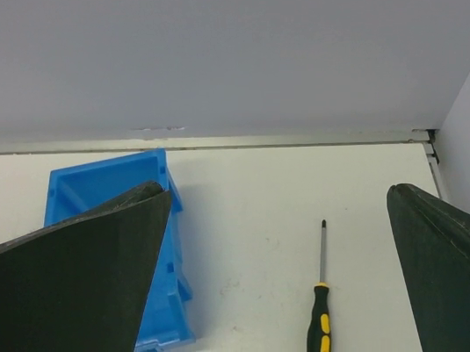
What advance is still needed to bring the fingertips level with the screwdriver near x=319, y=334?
35mm.

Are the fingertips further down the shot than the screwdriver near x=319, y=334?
No.

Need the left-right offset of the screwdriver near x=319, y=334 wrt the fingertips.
Right 46mm.

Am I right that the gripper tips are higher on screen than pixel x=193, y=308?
Yes.

